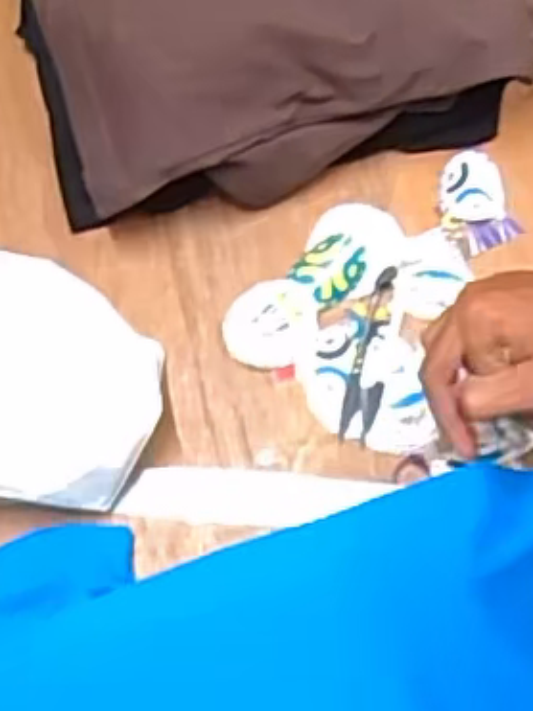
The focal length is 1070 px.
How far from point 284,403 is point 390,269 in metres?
0.118

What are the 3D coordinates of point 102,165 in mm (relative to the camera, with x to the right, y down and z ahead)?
(-108, -125, 695)

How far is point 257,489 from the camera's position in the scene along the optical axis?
2.278 feet

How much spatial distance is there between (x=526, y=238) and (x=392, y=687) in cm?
31.2

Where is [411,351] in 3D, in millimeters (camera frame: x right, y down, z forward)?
(97, -3, 725)

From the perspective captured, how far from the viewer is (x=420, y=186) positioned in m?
0.767

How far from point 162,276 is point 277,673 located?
0.276 metres

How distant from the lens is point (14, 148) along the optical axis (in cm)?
77.2

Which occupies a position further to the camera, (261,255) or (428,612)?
(261,255)

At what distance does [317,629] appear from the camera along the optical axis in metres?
0.618

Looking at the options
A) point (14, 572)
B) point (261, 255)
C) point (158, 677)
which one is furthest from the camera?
point (261, 255)

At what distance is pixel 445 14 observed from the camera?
0.717 metres

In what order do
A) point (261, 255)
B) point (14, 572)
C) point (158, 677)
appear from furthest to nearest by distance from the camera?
point (261, 255), point (14, 572), point (158, 677)

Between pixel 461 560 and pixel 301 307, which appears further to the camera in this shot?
pixel 301 307

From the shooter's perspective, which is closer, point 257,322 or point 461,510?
point 461,510

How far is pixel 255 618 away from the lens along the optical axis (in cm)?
61.6

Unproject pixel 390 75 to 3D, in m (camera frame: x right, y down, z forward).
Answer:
(0.084, -0.190, 0.712)

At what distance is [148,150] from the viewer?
694mm

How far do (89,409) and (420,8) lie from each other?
1.148 ft

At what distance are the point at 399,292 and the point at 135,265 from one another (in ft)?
0.608

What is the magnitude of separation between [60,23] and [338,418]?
1.165 ft

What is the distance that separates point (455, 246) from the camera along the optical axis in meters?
0.741

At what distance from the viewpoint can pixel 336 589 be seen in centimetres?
61.8
